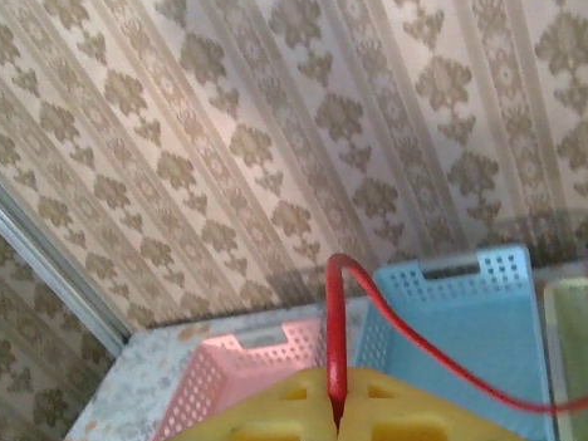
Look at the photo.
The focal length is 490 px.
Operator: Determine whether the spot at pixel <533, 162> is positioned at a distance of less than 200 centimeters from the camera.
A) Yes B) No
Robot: A)
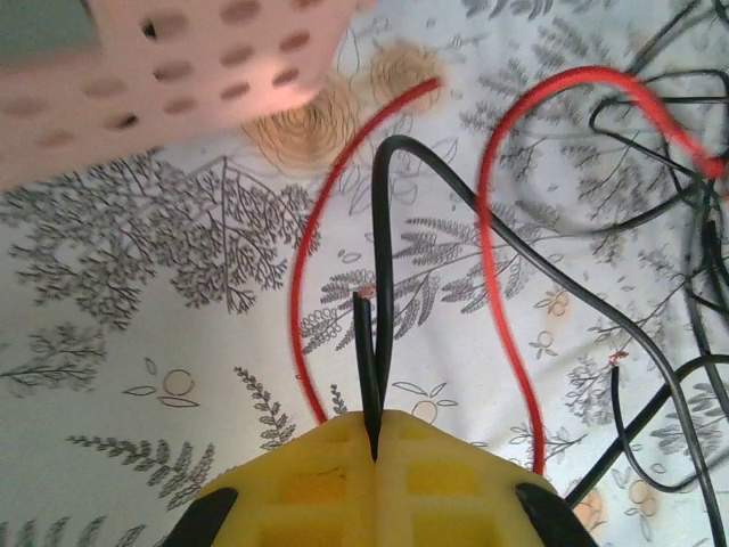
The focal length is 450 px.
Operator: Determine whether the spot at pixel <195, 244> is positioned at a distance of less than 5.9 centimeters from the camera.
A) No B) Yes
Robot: A)
